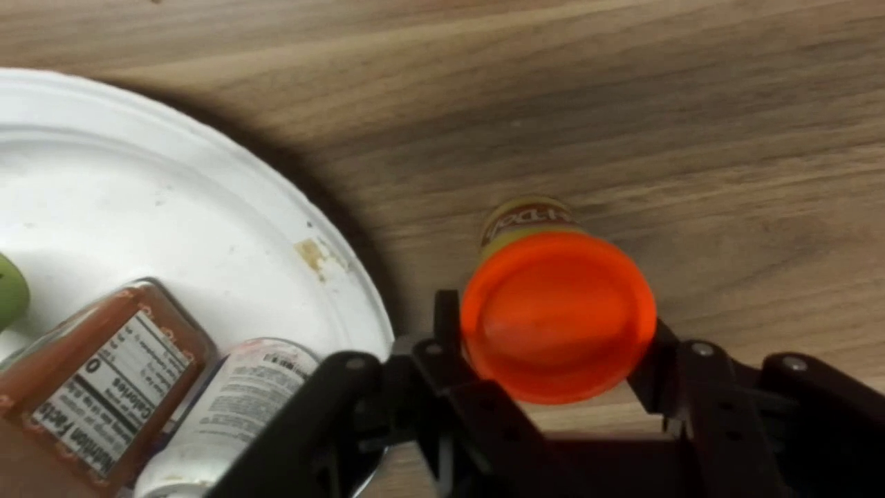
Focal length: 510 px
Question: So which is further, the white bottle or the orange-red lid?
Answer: the white bottle

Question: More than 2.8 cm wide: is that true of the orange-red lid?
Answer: yes

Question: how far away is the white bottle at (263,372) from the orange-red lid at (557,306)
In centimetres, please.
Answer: 11.2 cm

